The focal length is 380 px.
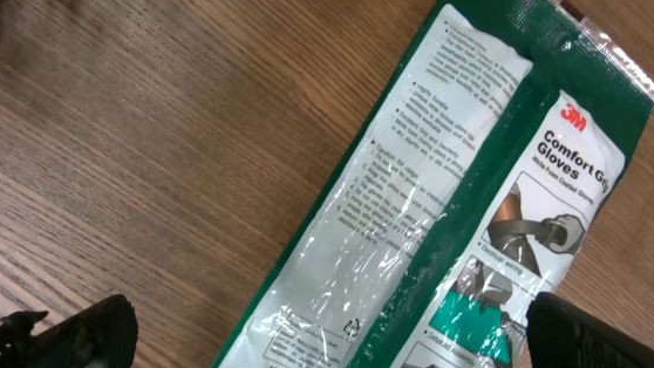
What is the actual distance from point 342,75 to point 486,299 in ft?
0.411

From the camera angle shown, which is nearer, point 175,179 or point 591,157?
point 175,179

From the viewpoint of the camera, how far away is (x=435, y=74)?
174 millimetres

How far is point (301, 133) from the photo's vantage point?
17.5cm

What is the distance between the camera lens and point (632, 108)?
0.203 m

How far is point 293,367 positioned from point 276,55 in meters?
0.136

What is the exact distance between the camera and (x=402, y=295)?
17.1cm

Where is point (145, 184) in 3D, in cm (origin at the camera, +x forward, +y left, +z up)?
(16.3, 7.7, 0.0)

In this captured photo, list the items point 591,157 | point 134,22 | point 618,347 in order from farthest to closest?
point 591,157
point 134,22
point 618,347

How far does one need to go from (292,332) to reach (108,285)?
0.080 metres

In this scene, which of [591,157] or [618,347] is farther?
[591,157]

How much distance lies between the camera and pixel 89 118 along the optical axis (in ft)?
0.522

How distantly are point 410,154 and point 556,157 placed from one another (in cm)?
7.6

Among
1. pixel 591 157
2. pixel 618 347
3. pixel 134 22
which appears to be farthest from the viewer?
pixel 591 157

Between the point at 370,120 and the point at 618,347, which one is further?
the point at 370,120

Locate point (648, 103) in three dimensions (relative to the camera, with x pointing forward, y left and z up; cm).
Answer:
(20.8, -18.1, 4.5)

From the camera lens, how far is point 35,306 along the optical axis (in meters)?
0.156

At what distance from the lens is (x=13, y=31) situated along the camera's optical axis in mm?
154

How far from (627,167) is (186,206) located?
227mm

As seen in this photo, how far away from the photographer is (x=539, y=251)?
181 mm

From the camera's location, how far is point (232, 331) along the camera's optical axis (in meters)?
0.161

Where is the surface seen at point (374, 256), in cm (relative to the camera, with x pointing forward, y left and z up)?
(16.8, -2.1, -3.2)
